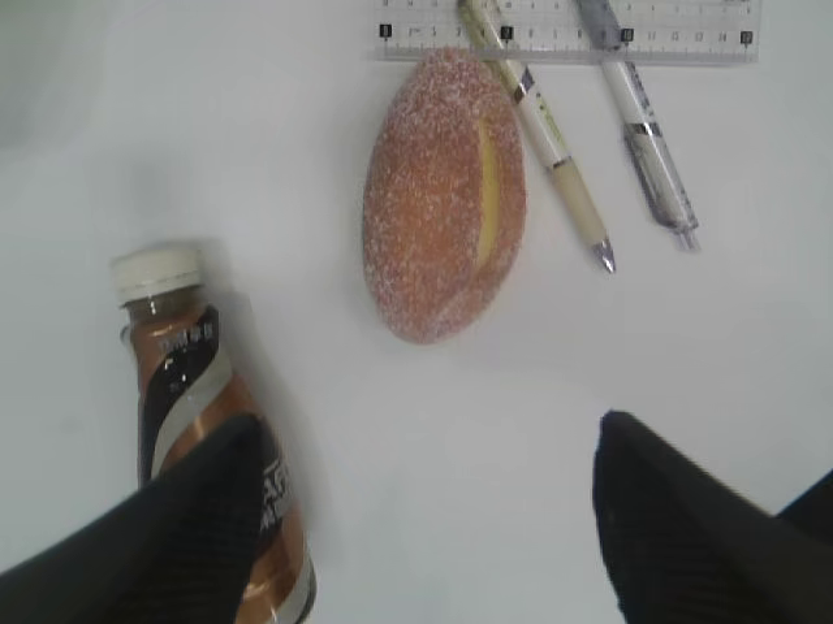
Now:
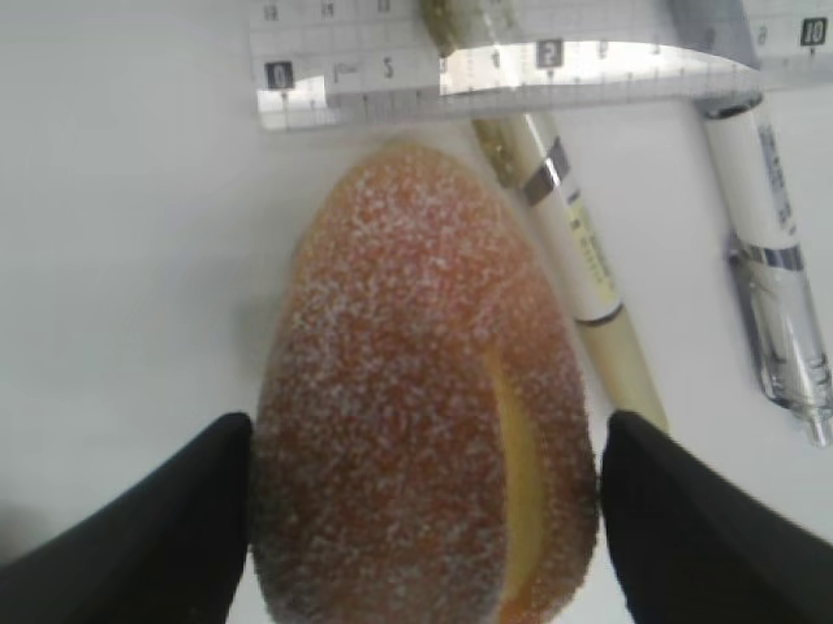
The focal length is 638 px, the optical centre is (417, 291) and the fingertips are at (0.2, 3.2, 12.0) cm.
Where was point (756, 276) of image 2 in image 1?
[638, 143]
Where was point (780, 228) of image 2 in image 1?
[643, 112]
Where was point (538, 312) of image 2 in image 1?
[502, 107]
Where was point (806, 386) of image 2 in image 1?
[674, 207]
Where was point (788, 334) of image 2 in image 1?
[659, 175]
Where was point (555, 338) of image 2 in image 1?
[509, 120]
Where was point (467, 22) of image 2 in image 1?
[475, 9]
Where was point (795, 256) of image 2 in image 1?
[655, 128]
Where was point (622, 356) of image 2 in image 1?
[573, 185]
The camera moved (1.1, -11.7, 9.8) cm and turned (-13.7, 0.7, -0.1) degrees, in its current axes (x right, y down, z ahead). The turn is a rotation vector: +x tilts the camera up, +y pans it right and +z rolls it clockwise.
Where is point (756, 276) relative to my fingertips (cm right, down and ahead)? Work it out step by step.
Match in image 1: (638, 143)
Lens distortion: small
Corrected for the turn = (638, 143) rotated by (13.7, -0.7, 0.1) degrees = (649, -29)
Shift in y = -29 - 276 = -305 px
Pixels from centre = -29 - 291 = -320 px
Depth = (focal length × move down - pixels from centre × move ahead) / shift = (638 × (-11.7) - (-320) × 9.8) / (-305) = (-7464.6 - (-3136)) / (-305) = -4328.6 / (-305) = 14.2 cm
Right of the camera = (x - centre x) × depth / focal length = (756 - 417) × 14.2 / 638 = 7.5 cm
Down from the camera = (y - centre y) × depth / focal length = (276 - 291) × 14.2 / 638 = -0.3 cm
Offset = (right, down, depth) - fingertips = (7.5, -0.3, 14.2) - (0.2, 3.2, 12.0) = (7.3, -3.5, 2.2) cm
Between the fingers? no
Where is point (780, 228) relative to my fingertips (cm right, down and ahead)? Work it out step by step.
Match in image 1: (643, 112)
Lens distortion: small
Corrected for the turn = (643, 112) rotated by (13.7, -0.7, 0.1) degrees = (658, -66)
Shift in y = -66 - 228 = -294 px
Pixels from centre = -66 - 291 = -357 px
Depth = (focal length × move down - pixels from centre × move ahead) / shift = (638 × (-11.7) - (-357) × 9.8) / (-294) = (-7464.6 - (-3498.6)) / (-294) = -3966 / (-294) = 13.5 cm
Right of the camera = (x - centre x) × depth / focal length = (780 - 417) × 13.5 / 638 = 7.7 cm
Down from the camera = (y - centre y) × depth / focal length = (228 - 291) × 13.5 / 638 = -1.3 cm
Offset = (right, down, depth) - fingertips = (7.7, -1.3, 13.5) - (0.2, 3.2, 12.0) = (7.5, -4.5, 1.5) cm
Between the fingers? no
